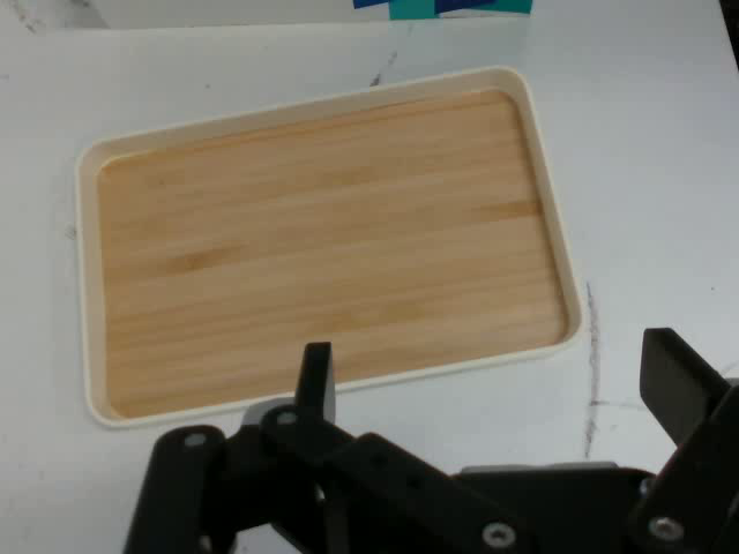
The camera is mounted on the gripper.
Operator: Compute the depth of the point at (90, 500) in camera coordinates. (in m) No need to be exact.
Robot: 0.41
Operator: Let me know the depth of the point at (365, 387). (in m) No need to be exact.
Robot: 0.42
Operator: At what distance from the camera does the tray seen at (322, 248) appear (m)? No need to be exact.
Robot: 0.44
Operator: Length of the straight line joining the tray seen at (322, 248) and the point at (261, 275) (m)? No need to be exact.
Robot: 0.04
Operator: Depth of the point at (261, 275) from the viewer (m)? No need to be exact.
Robot: 0.44
Operator: Depth estimate for the point at (143, 69), please. (in m) No need to be exact.
Robot: 0.49
Operator: How far does the point at (648, 271) lie from the point of view of this shot (m)? No need to be exact.
Robot: 0.43
